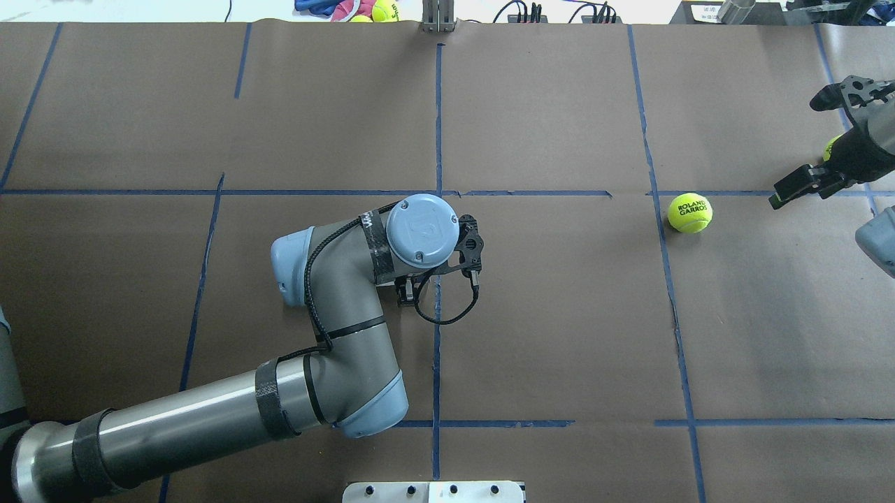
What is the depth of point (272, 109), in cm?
95.6
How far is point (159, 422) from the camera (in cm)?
46.3
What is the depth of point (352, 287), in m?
0.498
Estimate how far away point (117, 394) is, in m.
0.764
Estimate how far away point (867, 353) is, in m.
0.800
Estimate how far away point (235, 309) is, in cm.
81.8
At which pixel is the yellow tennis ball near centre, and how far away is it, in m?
(687, 212), 0.823 m
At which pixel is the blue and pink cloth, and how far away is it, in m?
(339, 9), 1.166 m
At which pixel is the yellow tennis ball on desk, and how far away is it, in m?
(382, 10), 1.116 m
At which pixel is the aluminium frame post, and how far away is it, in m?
(438, 15), 0.992 m
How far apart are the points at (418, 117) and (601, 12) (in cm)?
52.6
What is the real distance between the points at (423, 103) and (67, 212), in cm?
67.9
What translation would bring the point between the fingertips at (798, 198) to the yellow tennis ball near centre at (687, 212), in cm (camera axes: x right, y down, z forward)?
-15.4, 2.0, 4.5
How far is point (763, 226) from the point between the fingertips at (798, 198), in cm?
10.9
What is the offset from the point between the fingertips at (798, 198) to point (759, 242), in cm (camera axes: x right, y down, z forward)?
-0.7, 6.9, 8.5
